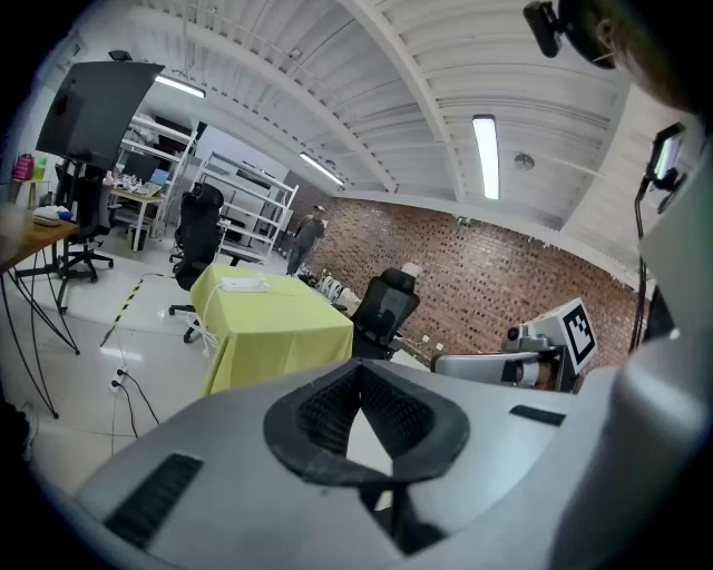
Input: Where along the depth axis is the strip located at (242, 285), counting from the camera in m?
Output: Depth: 0.64 meters.
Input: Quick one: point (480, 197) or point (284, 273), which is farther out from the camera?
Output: Point (284, 273) is the more distant one.
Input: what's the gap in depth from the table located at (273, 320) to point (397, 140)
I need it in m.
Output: It's 1.56 meters farther away.
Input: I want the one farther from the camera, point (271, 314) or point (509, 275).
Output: Looks like point (509, 275).
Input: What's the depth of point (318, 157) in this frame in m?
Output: I'd say 3.55 meters.
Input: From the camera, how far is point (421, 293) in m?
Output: Close to 2.71 meters.
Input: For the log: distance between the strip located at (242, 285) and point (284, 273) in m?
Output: approx 3.39 meters
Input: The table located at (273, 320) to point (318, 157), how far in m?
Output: About 4.39 meters, straight-line.
